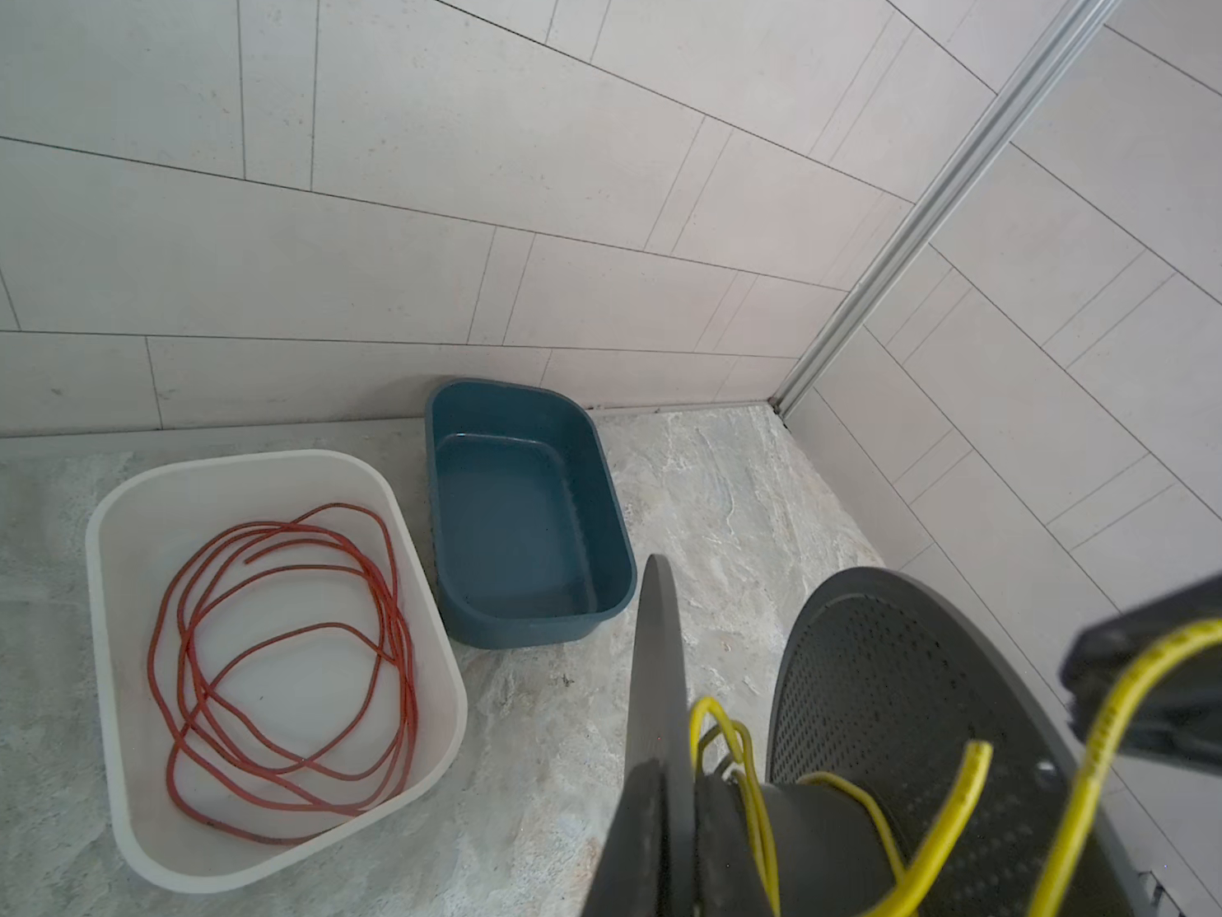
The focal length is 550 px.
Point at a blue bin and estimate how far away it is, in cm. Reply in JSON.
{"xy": [534, 558], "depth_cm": 51.3}
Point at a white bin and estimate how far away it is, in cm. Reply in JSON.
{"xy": [303, 681], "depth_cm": 37.1}
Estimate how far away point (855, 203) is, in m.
0.680
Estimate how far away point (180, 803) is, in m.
0.308
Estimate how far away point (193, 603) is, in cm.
36.9
